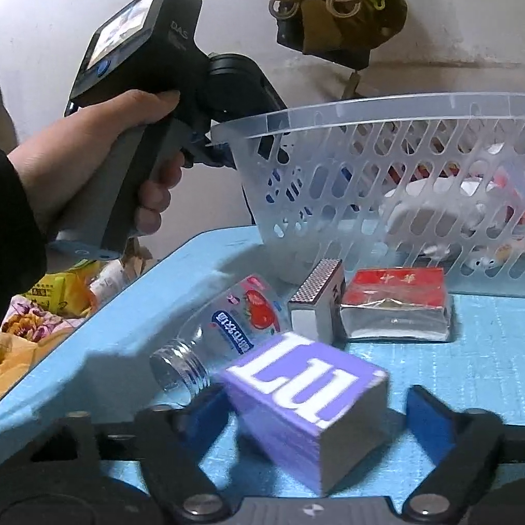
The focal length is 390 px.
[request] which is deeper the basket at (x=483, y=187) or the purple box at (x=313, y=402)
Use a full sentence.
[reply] Between the basket at (x=483, y=187) and the purple box at (x=313, y=402), the greater distance from the camera belongs to the basket.
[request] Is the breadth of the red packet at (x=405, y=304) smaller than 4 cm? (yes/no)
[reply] no
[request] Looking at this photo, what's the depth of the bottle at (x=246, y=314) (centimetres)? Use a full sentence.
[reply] The bottle at (x=246, y=314) sits 20.4 cm from the camera.
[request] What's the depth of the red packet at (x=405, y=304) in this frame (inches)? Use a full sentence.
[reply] The distance between the lens and the red packet at (x=405, y=304) is 7.9 in.
